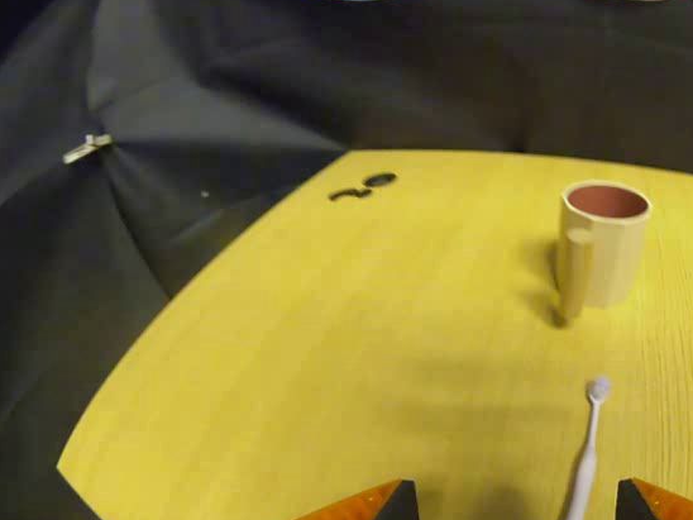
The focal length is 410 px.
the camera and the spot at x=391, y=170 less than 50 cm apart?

No

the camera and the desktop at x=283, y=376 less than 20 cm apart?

No

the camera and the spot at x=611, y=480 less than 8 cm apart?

No

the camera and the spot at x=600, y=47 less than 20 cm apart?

No

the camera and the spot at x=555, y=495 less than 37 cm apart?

Yes

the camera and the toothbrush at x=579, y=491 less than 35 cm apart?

Yes

